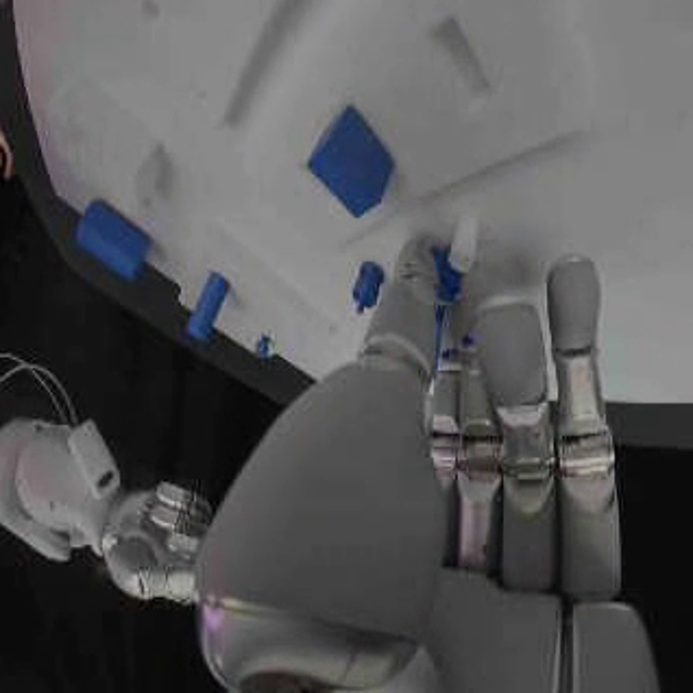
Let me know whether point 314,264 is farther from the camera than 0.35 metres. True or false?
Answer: False
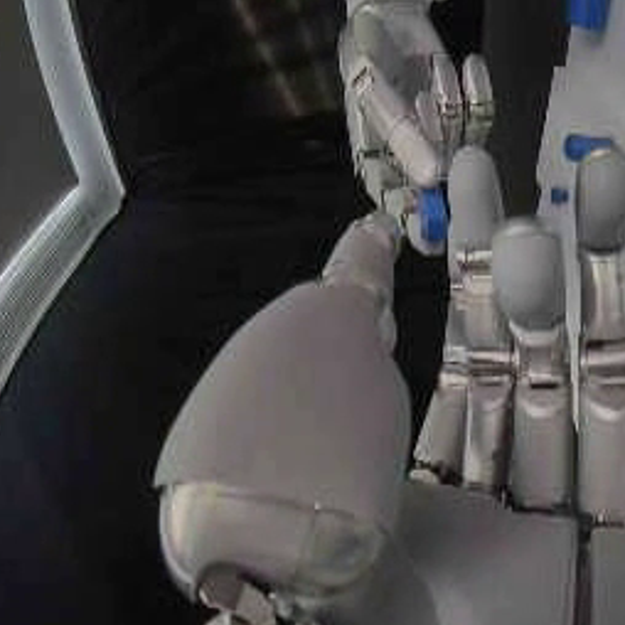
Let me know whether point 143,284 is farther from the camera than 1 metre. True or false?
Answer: True
